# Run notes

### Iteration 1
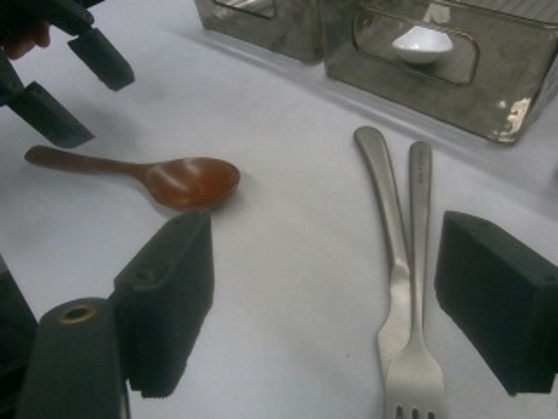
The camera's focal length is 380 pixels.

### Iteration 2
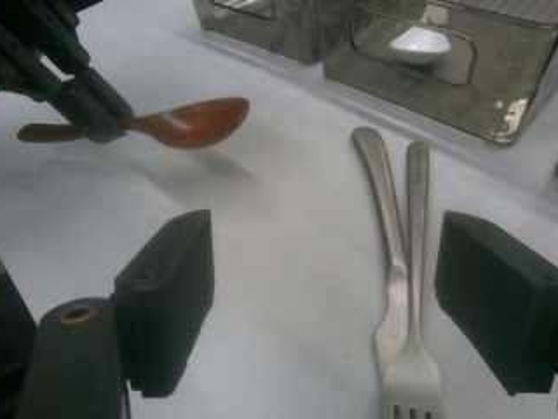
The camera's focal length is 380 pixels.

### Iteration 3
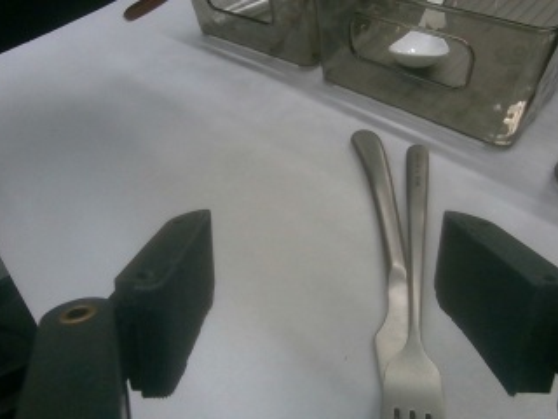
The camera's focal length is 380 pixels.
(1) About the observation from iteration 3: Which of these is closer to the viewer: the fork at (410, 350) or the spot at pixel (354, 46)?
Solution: fork at (410, 350)
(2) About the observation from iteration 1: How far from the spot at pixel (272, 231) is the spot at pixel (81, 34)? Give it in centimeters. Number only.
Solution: 18
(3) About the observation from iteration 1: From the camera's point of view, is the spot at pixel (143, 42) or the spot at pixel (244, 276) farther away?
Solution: spot at pixel (143, 42)
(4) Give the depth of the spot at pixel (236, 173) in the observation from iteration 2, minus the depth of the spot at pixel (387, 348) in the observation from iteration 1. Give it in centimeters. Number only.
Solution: 9
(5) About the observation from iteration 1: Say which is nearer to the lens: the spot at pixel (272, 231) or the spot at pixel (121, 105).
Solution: spot at pixel (272, 231)
